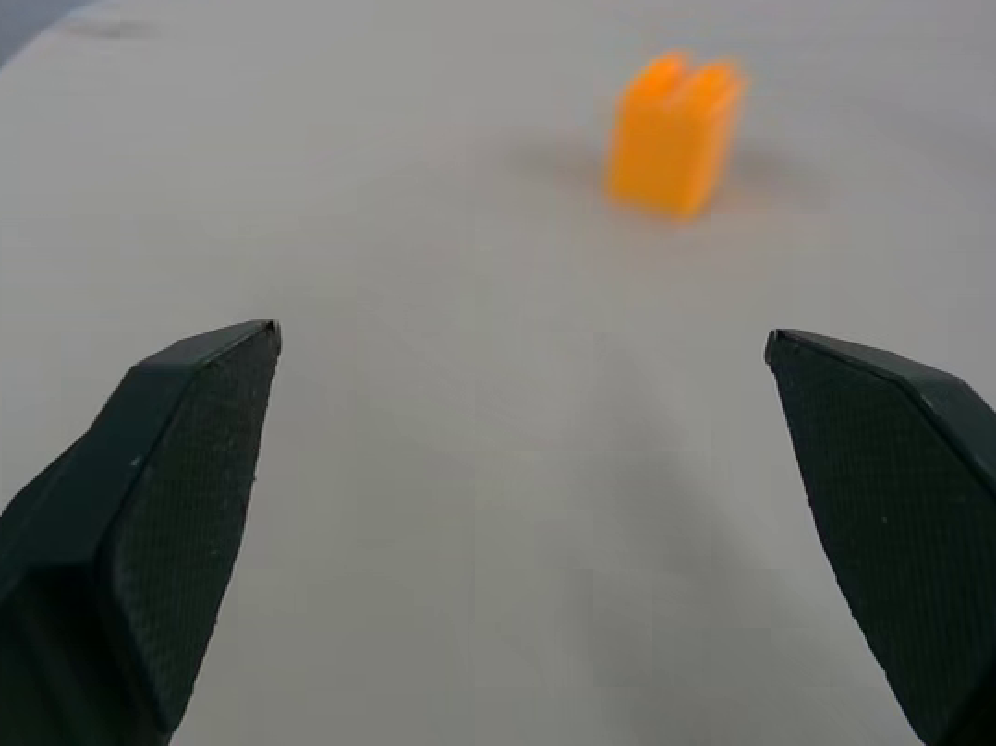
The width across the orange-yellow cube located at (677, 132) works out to 39 millimeters.
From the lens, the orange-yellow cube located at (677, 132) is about 226 millimeters away.
